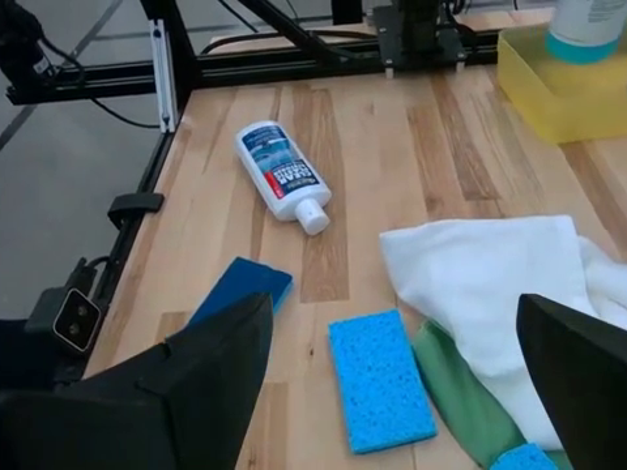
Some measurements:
If the light-blue sponge located at (389,422) slid steadily leftward across the picture while the bottle located at (291,187) stayed put, would their side-to-side gap shrink at first?
(A) yes
(B) no
A
Suppose the green cloth located at (477,418) gets nudged to the right in the picture; would it end up more centred?
(A) yes
(B) no
B
If I tell someone standing where the camera is to look right of the bottle located at (291,187) to find the light-blue sponge located at (389,422), is that correct advice?
(A) yes
(B) no
A
For someone looking through this camera's viewfinder, is the green cloth located at (477,418) on their right or left?
(A) left
(B) right
B
With y growing downward, would a filter keeping objects whose y is smaller than the y of the light-blue sponge located at (389,422) keep the bottle located at (291,187)?
(A) yes
(B) no
A
